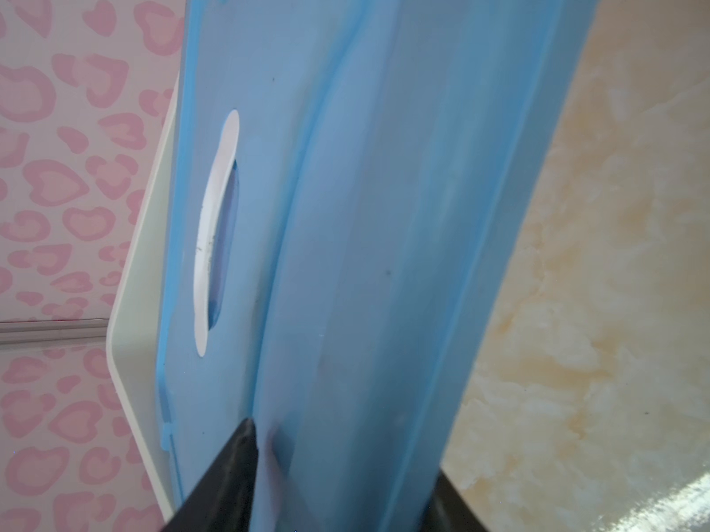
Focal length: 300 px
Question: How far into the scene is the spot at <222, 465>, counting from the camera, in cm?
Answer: 7.0 centimetres

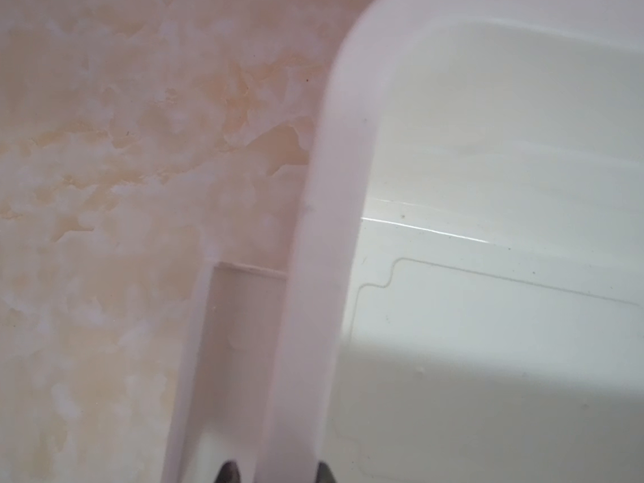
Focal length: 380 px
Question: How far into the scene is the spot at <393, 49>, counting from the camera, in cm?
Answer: 9.0 centimetres

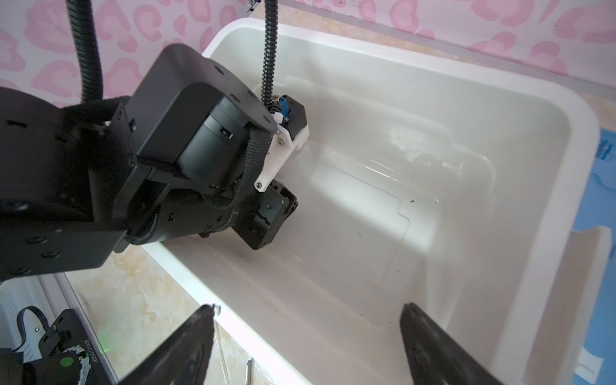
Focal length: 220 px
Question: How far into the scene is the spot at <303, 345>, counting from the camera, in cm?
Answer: 15.4 centimetres

